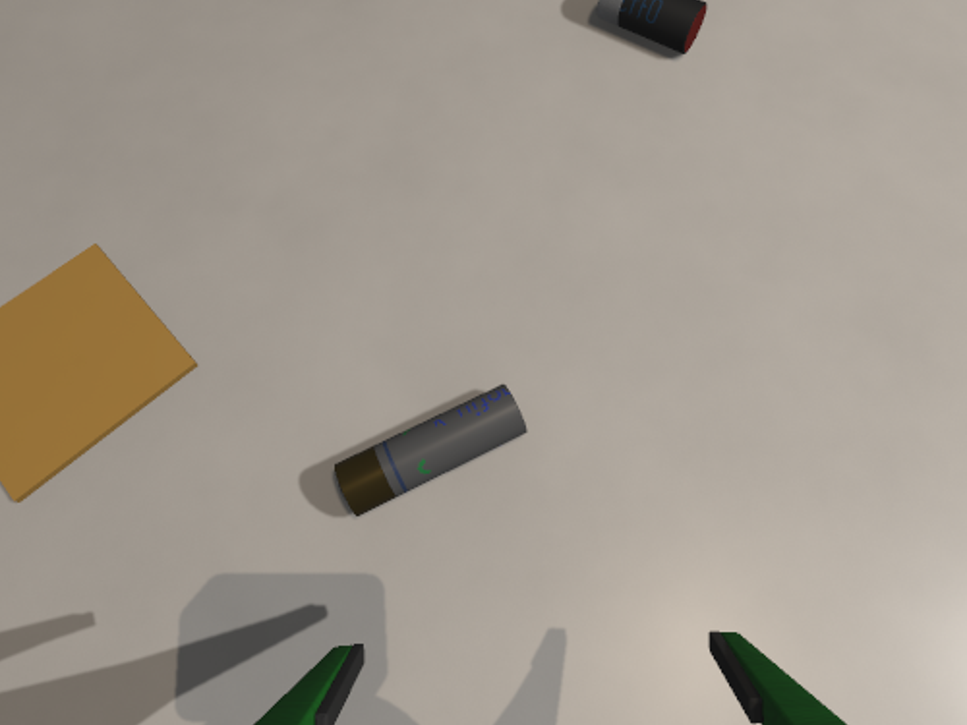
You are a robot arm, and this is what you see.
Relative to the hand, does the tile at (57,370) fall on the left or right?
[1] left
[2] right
1
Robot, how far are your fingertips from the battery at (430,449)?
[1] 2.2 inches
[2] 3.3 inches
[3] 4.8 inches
3
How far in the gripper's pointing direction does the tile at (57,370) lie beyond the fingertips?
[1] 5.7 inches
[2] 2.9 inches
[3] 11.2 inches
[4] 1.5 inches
1
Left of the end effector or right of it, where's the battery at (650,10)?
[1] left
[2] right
2
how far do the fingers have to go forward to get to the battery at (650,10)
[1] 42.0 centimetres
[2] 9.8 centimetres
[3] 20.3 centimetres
3
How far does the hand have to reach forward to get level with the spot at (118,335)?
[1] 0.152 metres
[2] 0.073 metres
1
